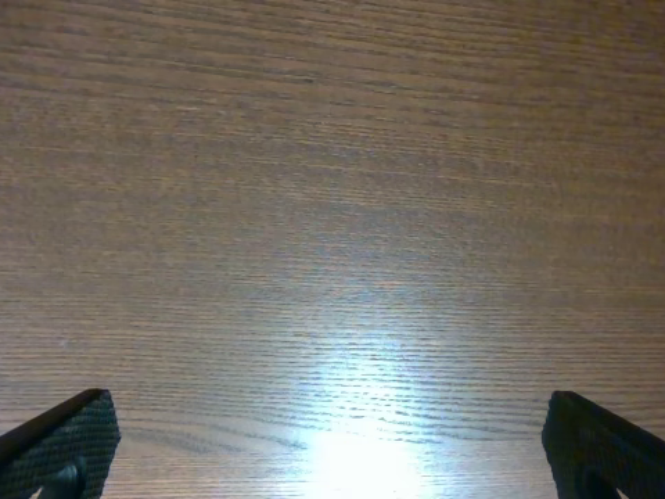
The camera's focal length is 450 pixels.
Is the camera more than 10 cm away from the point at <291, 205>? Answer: Yes.
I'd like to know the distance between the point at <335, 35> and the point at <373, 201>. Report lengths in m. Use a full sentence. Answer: In the real scene, the point at <335, 35> and the point at <373, 201> are separated by 0.071 m, point to point.
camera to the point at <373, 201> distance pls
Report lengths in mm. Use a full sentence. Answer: Along the camera's viewing axis, the point at <373, 201> is 206 mm out.
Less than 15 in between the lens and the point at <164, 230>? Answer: Yes.
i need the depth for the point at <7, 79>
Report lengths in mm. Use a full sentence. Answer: Along the camera's viewing axis, the point at <7, 79> is 167 mm out.
